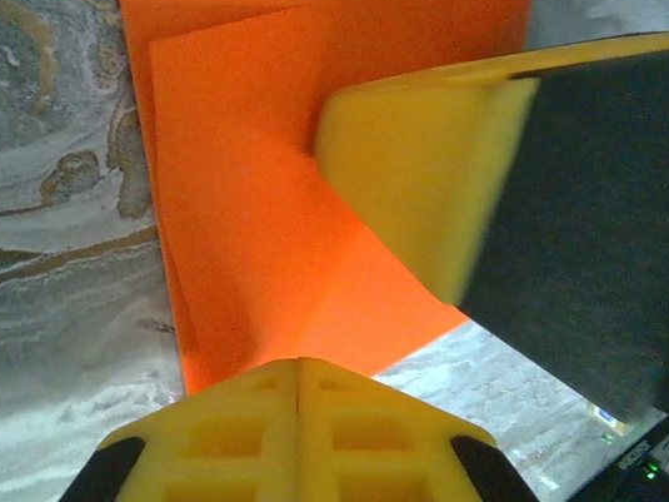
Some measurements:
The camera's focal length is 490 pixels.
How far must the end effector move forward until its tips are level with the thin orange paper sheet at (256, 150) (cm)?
1.8 centimeters

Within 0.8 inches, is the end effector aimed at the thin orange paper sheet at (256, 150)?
no

